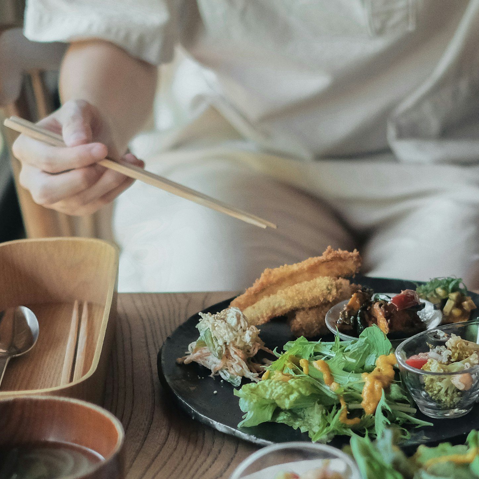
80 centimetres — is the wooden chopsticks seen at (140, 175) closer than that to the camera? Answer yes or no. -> no
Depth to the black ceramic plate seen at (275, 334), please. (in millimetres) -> 1193 millimetres
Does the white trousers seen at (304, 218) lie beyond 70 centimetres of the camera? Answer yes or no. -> yes
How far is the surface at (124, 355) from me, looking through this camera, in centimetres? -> 117.4 centimetres
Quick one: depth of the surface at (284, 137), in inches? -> 62.3 inches
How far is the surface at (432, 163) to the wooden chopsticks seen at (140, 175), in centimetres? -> 44.1 centimetres
